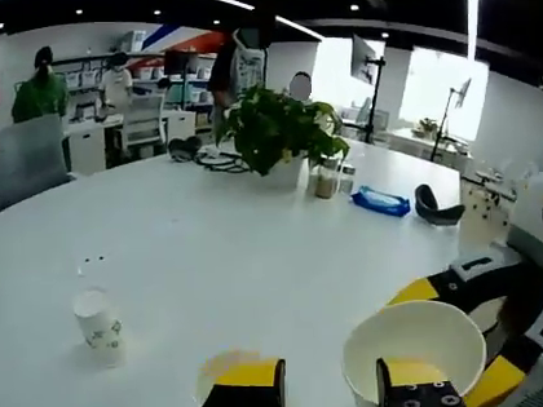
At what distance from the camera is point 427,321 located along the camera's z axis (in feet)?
0.41

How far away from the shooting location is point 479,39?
2.99 m

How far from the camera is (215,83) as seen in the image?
58.70 inches

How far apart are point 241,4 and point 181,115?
2.46 m

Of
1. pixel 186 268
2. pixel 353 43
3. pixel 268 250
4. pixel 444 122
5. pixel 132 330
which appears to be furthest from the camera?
pixel 444 122

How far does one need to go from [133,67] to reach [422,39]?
566.9cm

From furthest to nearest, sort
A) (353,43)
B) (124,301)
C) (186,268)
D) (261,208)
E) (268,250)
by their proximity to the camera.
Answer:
(353,43) → (261,208) → (268,250) → (186,268) → (124,301)

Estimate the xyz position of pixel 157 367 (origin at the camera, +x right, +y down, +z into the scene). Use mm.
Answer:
(-153, 193, 273)

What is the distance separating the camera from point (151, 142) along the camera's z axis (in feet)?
9.07

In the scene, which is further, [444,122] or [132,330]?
[444,122]

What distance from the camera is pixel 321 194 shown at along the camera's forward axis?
2.666ft

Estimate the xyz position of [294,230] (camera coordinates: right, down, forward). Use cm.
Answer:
(5.1, 6.1, 61.2)

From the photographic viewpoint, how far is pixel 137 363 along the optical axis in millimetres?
273

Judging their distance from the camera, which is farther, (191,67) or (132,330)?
(191,67)

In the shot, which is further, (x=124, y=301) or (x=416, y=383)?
(x=124, y=301)

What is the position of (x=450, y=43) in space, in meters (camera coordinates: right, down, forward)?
(3.261, -3.333, 3.854)

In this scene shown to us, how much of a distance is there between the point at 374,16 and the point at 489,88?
8.680ft

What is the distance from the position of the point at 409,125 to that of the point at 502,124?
6.448 feet

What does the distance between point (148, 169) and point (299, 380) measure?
91.4 centimetres

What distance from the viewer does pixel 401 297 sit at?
14.3cm

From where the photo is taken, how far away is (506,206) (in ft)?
10.25

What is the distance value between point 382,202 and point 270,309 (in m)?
0.52

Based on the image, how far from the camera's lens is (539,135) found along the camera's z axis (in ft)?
10.30
